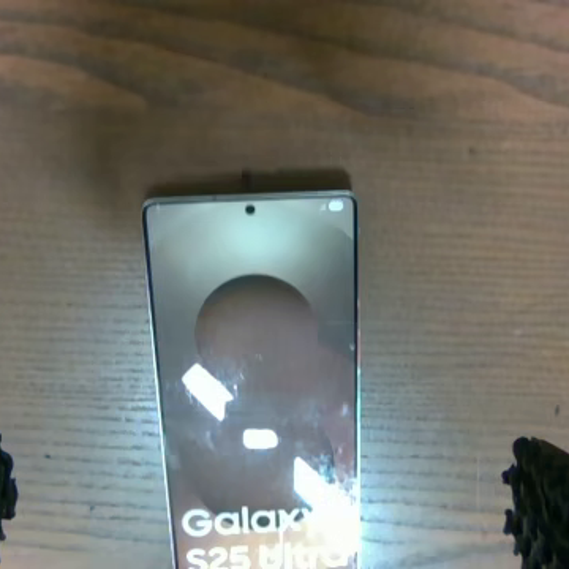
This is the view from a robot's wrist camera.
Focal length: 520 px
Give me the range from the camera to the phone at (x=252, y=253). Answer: 18.7 cm
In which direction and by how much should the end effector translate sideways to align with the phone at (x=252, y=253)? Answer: Left: 0.6 cm
